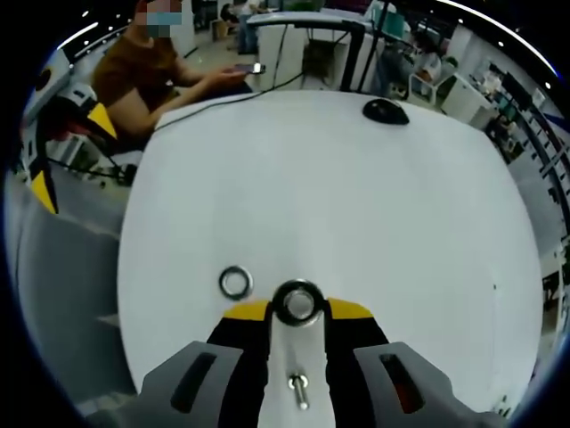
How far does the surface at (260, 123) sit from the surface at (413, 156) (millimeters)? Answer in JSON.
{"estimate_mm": 272}
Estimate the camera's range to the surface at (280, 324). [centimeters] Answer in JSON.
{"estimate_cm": 16.2}
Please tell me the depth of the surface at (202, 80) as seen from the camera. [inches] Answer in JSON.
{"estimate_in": 16.5}
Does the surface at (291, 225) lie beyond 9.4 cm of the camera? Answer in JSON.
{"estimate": true}
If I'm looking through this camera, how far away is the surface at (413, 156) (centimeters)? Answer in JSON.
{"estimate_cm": 27.4}
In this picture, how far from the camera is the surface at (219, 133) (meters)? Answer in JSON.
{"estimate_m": 0.269}
